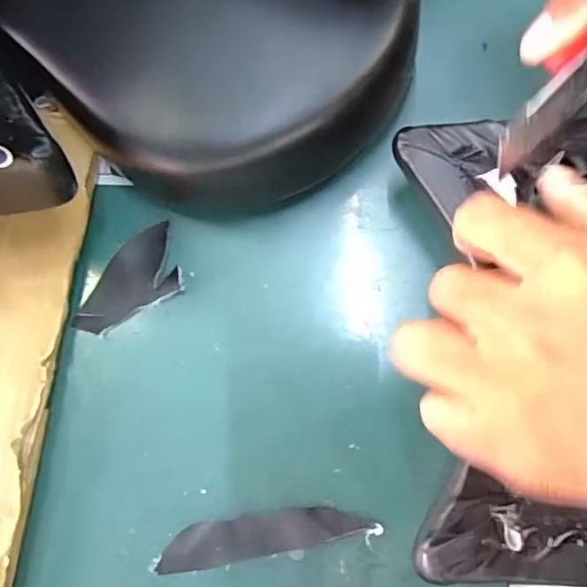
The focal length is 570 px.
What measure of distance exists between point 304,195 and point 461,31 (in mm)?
120

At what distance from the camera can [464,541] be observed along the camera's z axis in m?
0.203

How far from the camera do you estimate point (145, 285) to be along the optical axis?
0.278 m

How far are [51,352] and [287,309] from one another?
112 mm

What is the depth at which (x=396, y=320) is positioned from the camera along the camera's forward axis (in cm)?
26.5

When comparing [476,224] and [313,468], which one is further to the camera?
[313,468]

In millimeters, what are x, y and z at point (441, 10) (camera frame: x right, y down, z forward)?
(76, -146, 294)

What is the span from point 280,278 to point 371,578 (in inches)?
5.43

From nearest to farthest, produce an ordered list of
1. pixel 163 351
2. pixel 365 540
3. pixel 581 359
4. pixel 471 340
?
pixel 581 359 → pixel 471 340 → pixel 365 540 → pixel 163 351

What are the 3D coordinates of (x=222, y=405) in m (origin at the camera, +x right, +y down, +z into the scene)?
(-0.033, 0.051, 0.263)

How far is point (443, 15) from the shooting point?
0.293 m

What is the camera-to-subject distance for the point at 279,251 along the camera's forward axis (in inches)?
10.89

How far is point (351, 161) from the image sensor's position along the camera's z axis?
269 mm

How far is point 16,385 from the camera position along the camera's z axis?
0.859 feet

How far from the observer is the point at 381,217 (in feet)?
0.902

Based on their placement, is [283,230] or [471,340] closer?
[471,340]

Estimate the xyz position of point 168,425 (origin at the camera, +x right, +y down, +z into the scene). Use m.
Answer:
(-0.057, 0.061, 0.262)

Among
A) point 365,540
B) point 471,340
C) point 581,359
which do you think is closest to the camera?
point 581,359

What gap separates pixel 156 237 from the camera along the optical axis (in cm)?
28.2

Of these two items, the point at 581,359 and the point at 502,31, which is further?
the point at 502,31

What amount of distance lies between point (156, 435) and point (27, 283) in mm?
95

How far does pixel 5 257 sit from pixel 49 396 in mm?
70

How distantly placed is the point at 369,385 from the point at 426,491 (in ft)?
0.167
